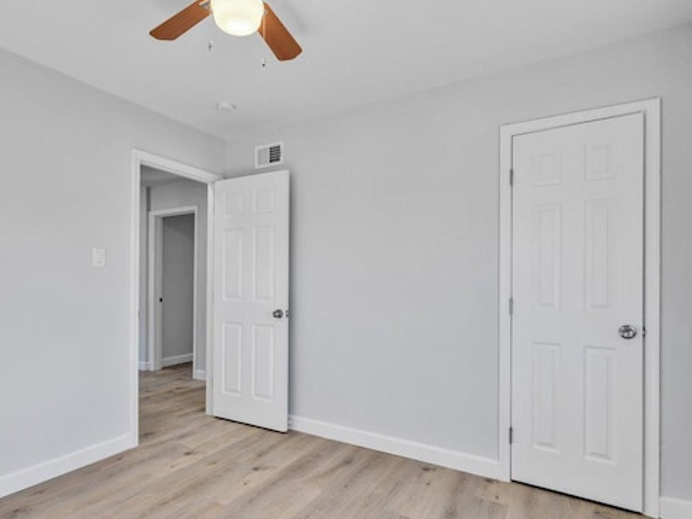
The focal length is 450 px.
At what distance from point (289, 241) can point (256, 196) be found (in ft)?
1.58

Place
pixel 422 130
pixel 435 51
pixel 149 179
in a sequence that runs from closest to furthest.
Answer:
pixel 435 51, pixel 422 130, pixel 149 179

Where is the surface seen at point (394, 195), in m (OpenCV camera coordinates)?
(0.33, -0.45, 3.19)

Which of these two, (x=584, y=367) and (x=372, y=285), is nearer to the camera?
(x=584, y=367)

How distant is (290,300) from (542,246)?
1.87 metres

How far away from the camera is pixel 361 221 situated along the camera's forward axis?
332cm

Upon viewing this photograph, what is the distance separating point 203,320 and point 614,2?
4775 mm

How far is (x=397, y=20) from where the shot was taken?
2.31m

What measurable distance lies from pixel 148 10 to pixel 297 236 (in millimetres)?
1880

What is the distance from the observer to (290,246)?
363cm

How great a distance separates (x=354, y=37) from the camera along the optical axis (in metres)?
2.45

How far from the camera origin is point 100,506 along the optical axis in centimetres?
221

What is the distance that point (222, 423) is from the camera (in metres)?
3.64

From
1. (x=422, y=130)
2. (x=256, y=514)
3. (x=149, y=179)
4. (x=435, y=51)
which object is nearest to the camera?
(x=256, y=514)

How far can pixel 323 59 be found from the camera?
2.66 metres

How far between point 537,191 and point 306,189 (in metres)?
1.68

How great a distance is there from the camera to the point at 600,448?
250 centimetres

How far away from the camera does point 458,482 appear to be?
8.82ft

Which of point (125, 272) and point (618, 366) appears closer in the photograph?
point (618, 366)

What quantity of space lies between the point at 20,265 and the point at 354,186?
87.7 inches

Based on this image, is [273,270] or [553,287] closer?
[553,287]

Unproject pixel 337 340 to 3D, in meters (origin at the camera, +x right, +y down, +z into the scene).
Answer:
(-0.07, 0.62, 3.39)

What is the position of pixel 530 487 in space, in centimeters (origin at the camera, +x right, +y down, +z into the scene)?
(107, 133, 265)
